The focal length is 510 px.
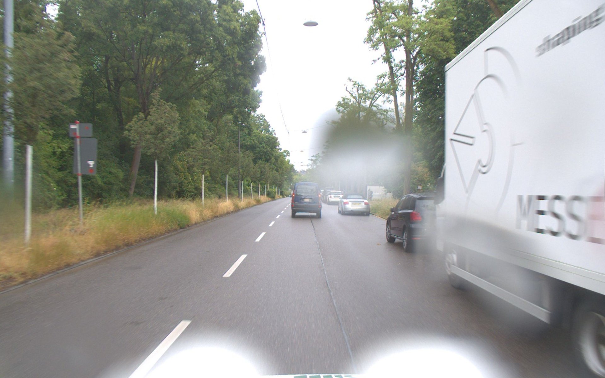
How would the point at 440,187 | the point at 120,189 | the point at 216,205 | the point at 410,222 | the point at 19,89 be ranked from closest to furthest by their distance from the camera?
the point at 440,187 < the point at 19,89 < the point at 410,222 < the point at 216,205 < the point at 120,189

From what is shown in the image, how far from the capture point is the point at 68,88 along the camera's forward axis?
35.0 feet

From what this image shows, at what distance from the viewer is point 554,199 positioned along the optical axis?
4524 mm

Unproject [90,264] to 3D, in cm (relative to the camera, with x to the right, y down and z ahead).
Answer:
(-455, 156, 1066)

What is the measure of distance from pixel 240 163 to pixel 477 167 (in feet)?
130

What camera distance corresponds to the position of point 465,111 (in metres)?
6.99

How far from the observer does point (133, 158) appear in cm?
4341

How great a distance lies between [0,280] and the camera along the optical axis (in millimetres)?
8362

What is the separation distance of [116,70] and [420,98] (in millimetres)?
24552

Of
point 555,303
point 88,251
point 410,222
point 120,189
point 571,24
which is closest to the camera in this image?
point 571,24

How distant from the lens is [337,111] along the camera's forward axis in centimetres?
5813

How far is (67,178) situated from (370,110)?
2729cm

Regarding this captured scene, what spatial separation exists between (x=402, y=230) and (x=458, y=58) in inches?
238

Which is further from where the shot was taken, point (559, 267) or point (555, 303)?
point (555, 303)

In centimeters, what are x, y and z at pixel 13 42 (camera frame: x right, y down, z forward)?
(-514, -239, 888)

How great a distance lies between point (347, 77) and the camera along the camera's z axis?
171 feet

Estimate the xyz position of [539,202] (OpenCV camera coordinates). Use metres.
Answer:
(2.17, 0.15, 4.76)

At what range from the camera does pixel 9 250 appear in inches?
392

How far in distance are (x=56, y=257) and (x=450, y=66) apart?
8.10 metres

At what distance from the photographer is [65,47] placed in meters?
10.2

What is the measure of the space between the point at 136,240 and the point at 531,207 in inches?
465

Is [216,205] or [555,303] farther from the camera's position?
[216,205]

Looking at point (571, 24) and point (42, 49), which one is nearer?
point (571, 24)
